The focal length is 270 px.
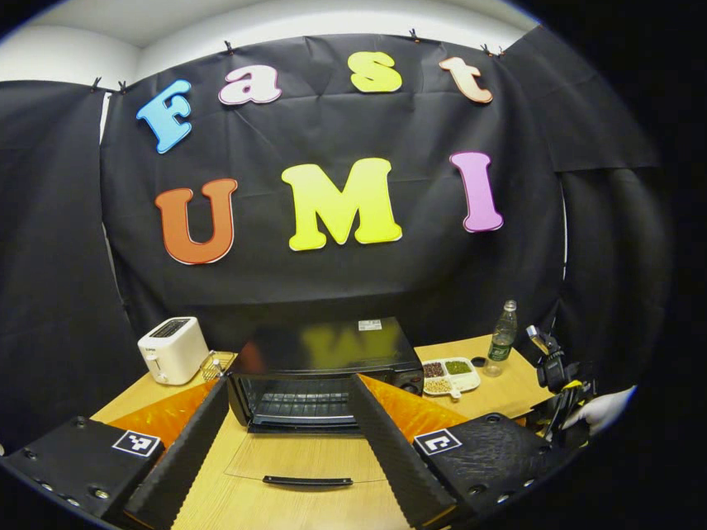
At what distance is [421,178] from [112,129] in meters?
1.157

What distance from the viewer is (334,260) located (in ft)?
2.443

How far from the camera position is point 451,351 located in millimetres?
660

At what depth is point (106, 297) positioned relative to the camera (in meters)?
0.599

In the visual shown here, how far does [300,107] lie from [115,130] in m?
0.734

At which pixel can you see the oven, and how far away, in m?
(321, 373), 0.351 m

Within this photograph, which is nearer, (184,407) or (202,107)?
(184,407)

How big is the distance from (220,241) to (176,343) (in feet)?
1.202

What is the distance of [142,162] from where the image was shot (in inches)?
24.50

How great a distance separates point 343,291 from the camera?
0.749m

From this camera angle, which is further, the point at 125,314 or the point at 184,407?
the point at 125,314

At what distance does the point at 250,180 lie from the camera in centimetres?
69.3

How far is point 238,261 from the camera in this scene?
0.718 meters

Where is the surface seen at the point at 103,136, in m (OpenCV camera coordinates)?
(-0.916, -0.601, 0.546)

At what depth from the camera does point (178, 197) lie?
665 mm

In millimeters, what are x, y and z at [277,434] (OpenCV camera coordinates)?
(-117, 353, 372)

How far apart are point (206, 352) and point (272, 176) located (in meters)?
0.632

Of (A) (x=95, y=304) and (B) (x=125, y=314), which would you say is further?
(B) (x=125, y=314)
